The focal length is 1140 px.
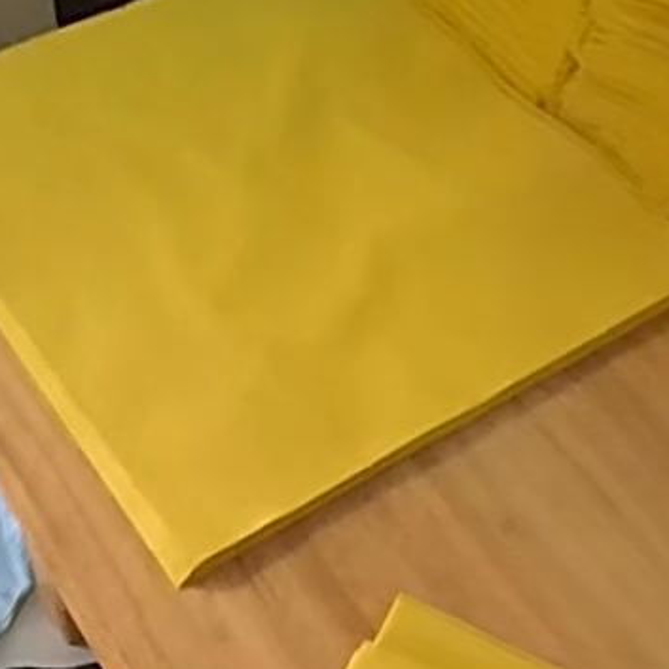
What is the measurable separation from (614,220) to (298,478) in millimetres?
211

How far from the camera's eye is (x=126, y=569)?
1.467 feet

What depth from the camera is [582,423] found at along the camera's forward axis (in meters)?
0.512

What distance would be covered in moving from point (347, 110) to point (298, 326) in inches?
5.66

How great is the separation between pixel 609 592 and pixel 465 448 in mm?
85

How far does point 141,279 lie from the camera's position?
532mm

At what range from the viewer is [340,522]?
0.471m

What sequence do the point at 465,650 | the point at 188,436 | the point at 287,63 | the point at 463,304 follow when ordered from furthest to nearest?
1. the point at 287,63
2. the point at 463,304
3. the point at 188,436
4. the point at 465,650

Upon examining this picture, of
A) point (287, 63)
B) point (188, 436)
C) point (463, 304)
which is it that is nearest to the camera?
point (188, 436)

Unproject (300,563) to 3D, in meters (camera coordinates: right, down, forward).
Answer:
(-0.014, 0.094, 0.459)

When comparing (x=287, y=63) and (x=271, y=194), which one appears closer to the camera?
(x=271, y=194)

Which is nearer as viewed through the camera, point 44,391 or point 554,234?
point 44,391

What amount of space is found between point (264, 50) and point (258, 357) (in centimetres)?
20.4

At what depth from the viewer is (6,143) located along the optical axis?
57.4 centimetres

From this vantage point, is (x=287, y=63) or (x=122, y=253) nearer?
(x=122, y=253)

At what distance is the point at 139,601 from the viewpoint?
440 mm

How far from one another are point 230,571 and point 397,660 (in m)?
0.076

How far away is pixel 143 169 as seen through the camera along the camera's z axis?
573 mm

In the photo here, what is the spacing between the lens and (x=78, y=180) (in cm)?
56.4

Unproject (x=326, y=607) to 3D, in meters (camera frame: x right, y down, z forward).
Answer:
(-0.003, 0.109, 0.449)

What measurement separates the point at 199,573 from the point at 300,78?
0.294 m

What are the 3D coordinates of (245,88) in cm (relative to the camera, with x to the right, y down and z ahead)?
(-4.8, -13.0, 61.6)

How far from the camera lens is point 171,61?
62.2 centimetres
